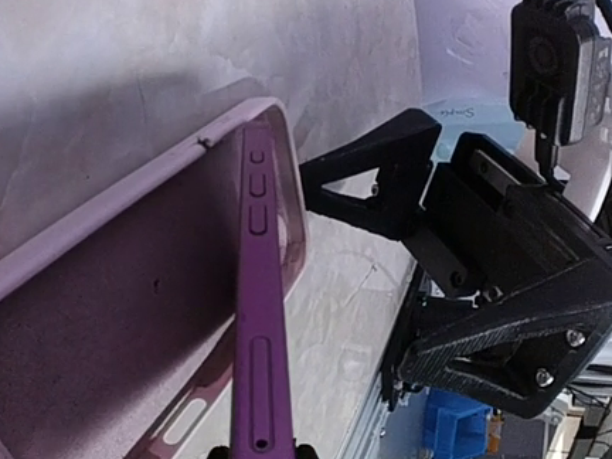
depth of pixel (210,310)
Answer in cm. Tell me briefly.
Pixel (210,310) is at a depth of 16.2 cm.

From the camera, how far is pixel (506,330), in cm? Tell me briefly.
From the lens, pixel (506,330) is about 14.5 cm away.

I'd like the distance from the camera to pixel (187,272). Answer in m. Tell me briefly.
The camera is separated from pixel (187,272) by 0.148 m.

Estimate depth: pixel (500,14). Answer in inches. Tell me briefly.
The distance between the lens and pixel (500,14) is 20.6 in.

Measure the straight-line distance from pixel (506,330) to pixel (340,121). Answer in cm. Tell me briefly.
Going straight from pixel (506,330) to pixel (340,121) covers 16.9 cm.

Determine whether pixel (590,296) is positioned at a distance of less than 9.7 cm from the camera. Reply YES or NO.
NO.

